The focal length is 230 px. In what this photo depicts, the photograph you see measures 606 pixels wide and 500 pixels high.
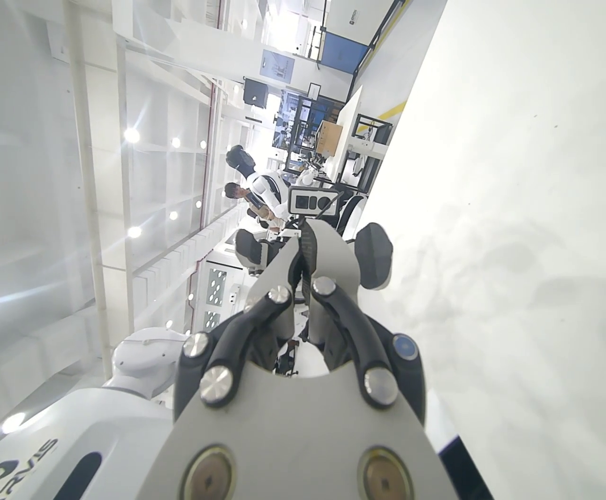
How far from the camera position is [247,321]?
0.075m

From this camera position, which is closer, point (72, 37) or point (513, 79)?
point (513, 79)

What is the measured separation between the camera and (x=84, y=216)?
10.881 ft

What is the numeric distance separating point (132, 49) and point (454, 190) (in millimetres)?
5006

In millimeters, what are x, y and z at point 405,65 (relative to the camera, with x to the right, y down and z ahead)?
(1020, -1818, 2213)

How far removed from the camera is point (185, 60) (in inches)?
143.28

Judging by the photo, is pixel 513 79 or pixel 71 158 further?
pixel 71 158

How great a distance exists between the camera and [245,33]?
4.464 metres

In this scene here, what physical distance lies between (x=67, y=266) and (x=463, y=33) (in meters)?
4.990

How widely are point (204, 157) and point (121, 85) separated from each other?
2.471 meters

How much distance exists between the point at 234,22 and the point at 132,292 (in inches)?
220.83

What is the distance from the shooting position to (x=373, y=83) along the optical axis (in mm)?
3305

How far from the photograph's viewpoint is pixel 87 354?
3.846m

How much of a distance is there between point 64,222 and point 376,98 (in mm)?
4877

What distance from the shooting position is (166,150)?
4.244m

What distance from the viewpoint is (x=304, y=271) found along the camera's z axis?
11.7 centimetres

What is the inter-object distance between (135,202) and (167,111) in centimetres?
189.2

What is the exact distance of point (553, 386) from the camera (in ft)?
0.468

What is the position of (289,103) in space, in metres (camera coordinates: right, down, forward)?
(-0.391, -2.929, 4.547)

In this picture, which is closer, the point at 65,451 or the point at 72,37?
the point at 65,451

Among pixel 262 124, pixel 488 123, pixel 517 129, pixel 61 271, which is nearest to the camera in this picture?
pixel 517 129

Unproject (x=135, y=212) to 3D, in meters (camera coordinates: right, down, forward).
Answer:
(-3.240, -0.512, 3.948)

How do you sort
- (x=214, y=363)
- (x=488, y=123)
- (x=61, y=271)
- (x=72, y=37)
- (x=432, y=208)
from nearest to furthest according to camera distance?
(x=214, y=363) < (x=488, y=123) < (x=432, y=208) < (x=72, y=37) < (x=61, y=271)
